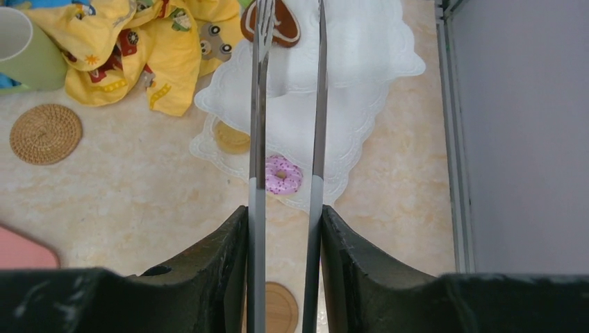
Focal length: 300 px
How far forward along the gripper's pointing direction does the yellow swirl cookie sit relative to the gripper's fingertips? In cm, please. Reply in plain English. In the pointing direction, the distance still to close between the jaws and the yellow swirl cookie is 24.8 cm.
Is the yellow swirl cookie found on the right side of the jaws from the camera's view? no
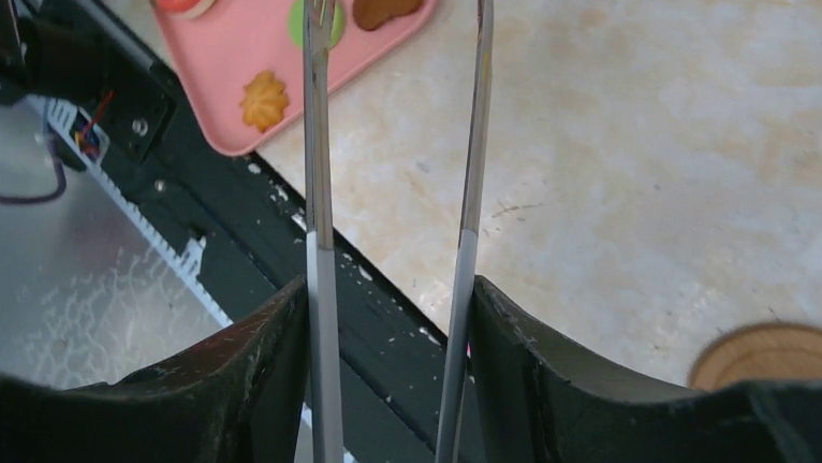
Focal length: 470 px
How far forward along the gripper's pointing direction does the yellow swirl cookie sit relative to the gripper's fingertips? In cm, please. Reply in plain English. In the pointing direction, the distance still to close between the jaws and the yellow swirl cookie is 21.2 cm.
Is the yellow swirl cookie found on the right side of the jaws from the camera's view? no
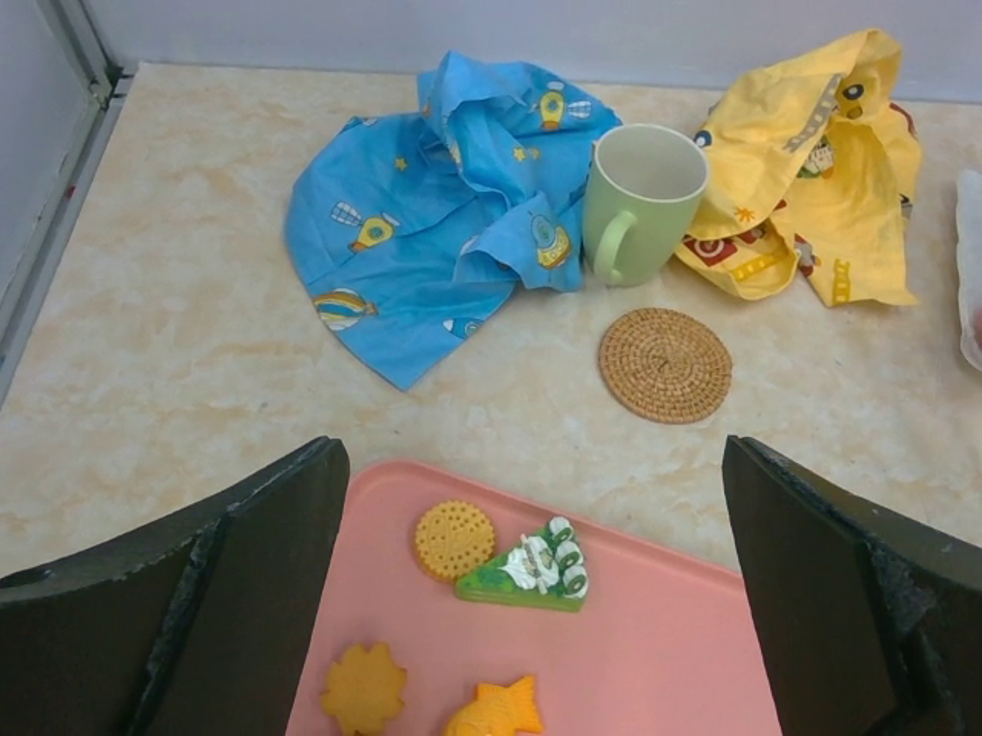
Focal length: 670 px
How far forward along the gripper's pointing direction does the green cake slice sit relative to the gripper's fingertips? In cm, please. Reply in plain English. In the pointing direction, the distance still to close between the jaws and the green cake slice is 6.0 cm.
Is the pink tray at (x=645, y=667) found on the right side of the jaws from the camera's view? yes
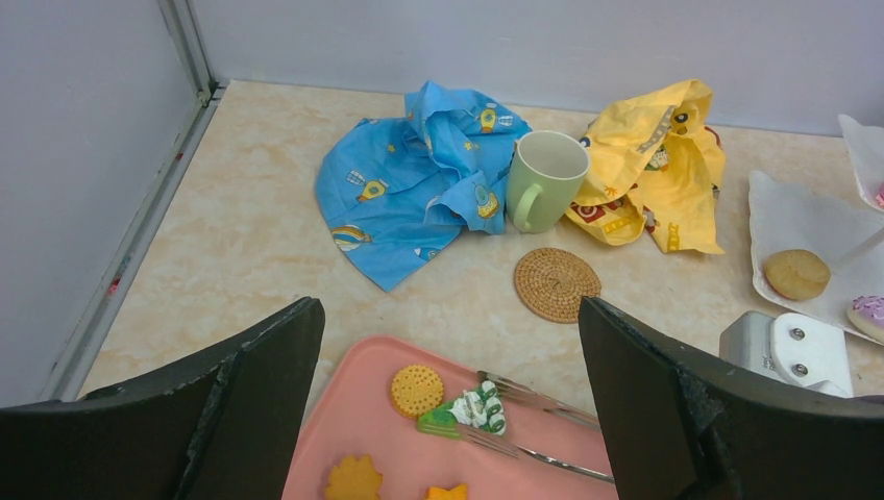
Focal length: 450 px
How far forward along the gripper's pointing direction does the pink tray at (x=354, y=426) sit relative to the gripper's fingertips? In cm, please. Reply in plain English. In the pointing direction, the distance still to close between the jaws and the pink tray is 5.0 cm.
Is the pink tray found on the right side of the jaws from the camera's view? no
